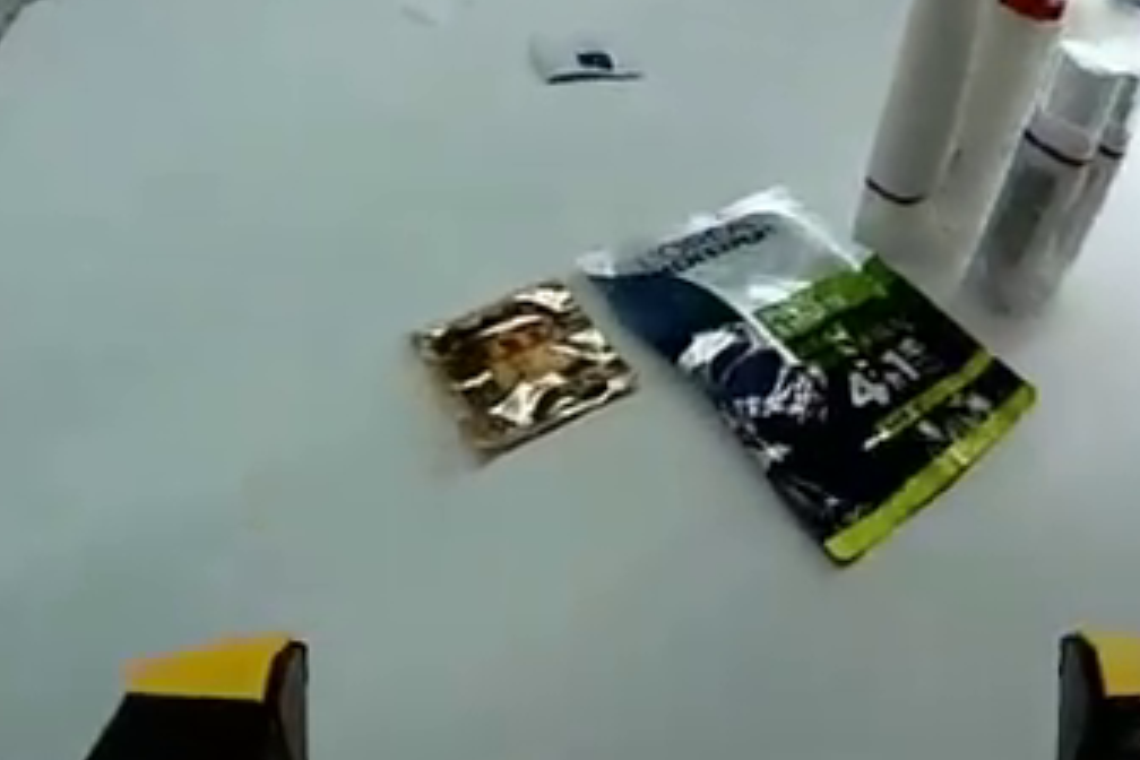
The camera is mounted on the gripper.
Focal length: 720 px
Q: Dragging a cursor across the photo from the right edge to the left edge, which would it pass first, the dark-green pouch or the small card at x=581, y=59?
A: the dark-green pouch
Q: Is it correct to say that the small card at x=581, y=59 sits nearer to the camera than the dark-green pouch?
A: no
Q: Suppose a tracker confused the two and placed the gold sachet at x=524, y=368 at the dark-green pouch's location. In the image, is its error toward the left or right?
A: right
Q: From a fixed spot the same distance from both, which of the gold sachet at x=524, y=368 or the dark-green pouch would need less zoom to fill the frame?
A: the dark-green pouch
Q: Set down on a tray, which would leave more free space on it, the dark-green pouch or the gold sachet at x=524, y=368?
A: the gold sachet
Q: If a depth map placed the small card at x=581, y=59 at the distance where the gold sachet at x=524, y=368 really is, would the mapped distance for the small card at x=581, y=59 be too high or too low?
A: too low
